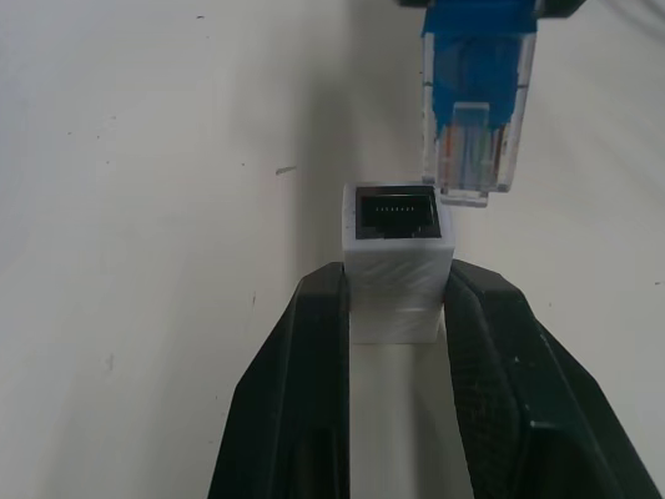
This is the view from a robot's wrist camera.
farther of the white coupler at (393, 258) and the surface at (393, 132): The surface at (393, 132)
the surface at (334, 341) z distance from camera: 7.0 cm
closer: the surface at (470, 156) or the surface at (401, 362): The surface at (470, 156)
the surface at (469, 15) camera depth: 6.1 cm
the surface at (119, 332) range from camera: 11.7 cm
